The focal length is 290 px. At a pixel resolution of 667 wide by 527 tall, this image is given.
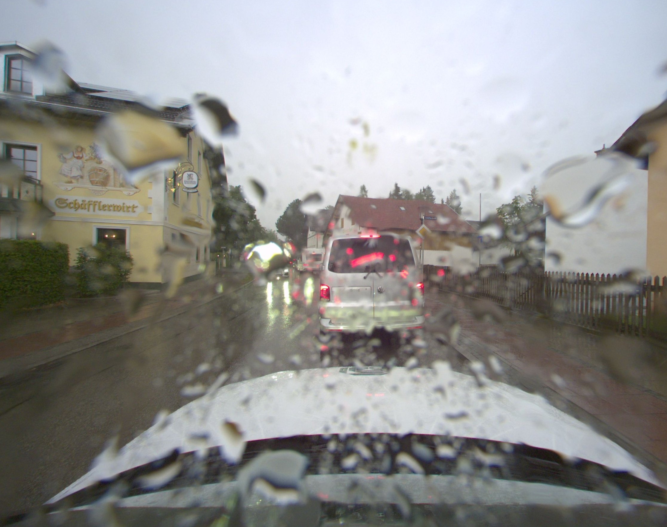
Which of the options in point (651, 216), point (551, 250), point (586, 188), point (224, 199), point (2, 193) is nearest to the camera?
point (651, 216)

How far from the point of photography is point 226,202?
2881cm

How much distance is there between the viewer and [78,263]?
12339 millimetres

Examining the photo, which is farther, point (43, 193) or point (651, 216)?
point (43, 193)

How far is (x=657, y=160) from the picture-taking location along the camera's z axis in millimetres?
5971

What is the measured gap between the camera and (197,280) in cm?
1914

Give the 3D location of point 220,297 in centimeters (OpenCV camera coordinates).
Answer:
(-462, 138, 1258)

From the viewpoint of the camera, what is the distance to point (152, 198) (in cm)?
1273

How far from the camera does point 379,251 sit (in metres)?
4.80

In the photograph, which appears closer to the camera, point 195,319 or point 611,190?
point 195,319

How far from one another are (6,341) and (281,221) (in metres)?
72.3

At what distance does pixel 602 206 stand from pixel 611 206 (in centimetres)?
45

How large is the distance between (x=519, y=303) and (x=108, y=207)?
15.1 meters

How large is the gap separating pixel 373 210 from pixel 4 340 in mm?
31103

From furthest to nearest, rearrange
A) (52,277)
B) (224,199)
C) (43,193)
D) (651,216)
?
1. (224,199)
2. (43,193)
3. (52,277)
4. (651,216)

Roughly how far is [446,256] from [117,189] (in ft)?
98.5

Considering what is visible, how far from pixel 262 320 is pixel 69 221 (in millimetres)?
10036

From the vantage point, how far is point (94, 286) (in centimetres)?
1062

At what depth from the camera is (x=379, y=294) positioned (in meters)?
4.75

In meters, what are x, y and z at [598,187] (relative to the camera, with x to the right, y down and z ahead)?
(15.60, -4.39, 15.51)

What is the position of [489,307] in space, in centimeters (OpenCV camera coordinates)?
(436, 122, 768)

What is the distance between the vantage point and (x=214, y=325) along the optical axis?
7278 millimetres

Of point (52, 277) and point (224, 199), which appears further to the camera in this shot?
point (224, 199)
